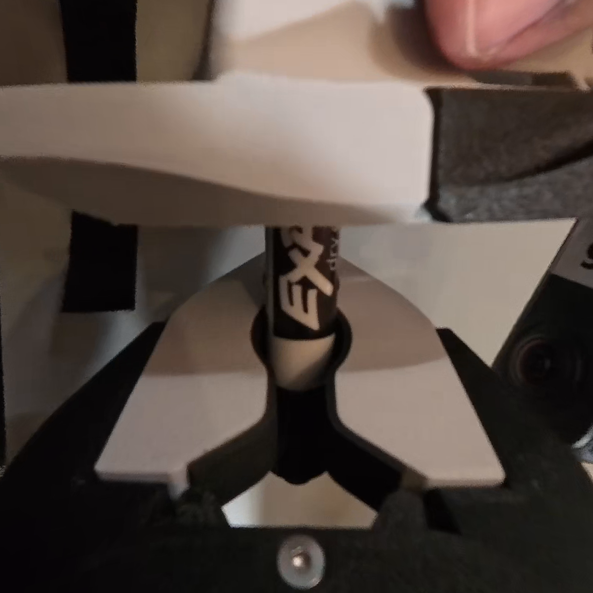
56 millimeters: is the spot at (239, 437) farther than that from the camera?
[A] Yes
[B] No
[A] Yes

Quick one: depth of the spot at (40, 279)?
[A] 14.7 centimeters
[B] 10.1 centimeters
[A] 14.7 centimeters

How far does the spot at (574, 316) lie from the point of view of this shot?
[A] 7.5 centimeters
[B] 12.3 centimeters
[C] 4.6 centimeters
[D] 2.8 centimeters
[B] 12.3 centimeters

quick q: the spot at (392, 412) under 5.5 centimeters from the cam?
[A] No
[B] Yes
[A] No

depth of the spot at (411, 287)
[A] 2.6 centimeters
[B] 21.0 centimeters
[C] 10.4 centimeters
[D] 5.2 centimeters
[B] 21.0 centimeters

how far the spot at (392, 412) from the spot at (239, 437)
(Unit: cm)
2.8 centimeters.

